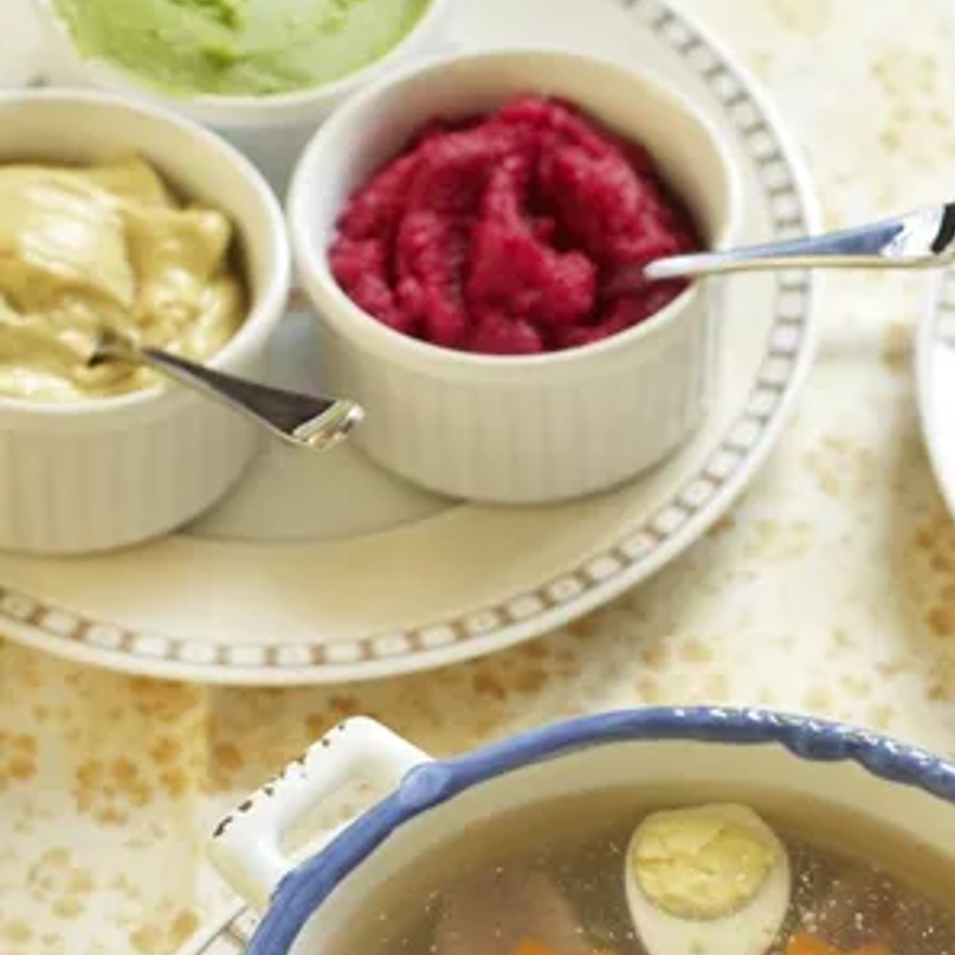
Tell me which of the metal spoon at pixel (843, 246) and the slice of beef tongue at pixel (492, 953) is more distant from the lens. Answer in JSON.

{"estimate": "metal spoon"}

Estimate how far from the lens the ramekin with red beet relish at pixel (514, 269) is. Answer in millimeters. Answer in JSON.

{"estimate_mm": 729}

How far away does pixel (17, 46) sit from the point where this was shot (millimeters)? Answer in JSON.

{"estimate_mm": 804}

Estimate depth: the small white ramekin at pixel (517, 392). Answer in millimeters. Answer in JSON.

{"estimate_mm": 717}

